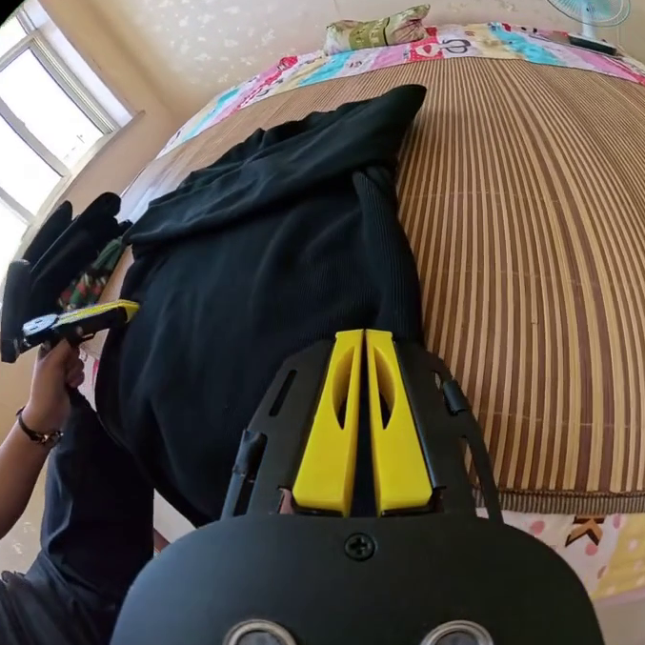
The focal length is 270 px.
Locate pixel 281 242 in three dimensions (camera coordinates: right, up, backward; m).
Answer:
(-0.040, 0.077, -0.252)

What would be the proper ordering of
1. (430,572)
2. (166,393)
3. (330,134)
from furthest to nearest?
(330,134) > (166,393) > (430,572)

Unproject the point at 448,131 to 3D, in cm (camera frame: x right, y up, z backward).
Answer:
(15.3, 25.2, -27.4)

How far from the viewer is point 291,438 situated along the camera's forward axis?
0.072m

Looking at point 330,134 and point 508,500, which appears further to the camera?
point 330,134

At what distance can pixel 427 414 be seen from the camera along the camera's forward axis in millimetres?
74

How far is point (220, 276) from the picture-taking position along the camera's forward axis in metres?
0.276

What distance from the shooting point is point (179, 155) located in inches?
33.21

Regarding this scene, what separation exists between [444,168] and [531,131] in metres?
0.154

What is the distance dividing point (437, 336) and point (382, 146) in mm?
228

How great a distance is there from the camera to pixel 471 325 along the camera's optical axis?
158mm

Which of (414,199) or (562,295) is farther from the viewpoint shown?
(414,199)

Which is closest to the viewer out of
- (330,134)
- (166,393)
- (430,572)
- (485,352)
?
(430,572)

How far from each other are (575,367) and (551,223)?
12.7 centimetres

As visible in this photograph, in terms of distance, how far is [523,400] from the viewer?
0.402 feet

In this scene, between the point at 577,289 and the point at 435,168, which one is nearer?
the point at 577,289

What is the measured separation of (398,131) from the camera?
273 mm

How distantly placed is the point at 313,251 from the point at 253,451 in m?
0.192

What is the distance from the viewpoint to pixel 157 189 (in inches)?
28.44

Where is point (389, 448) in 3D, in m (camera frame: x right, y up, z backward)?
(0.018, -0.034, -0.067)

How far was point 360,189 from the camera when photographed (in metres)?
0.238

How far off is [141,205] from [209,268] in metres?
0.710

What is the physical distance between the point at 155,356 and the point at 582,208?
0.438 m
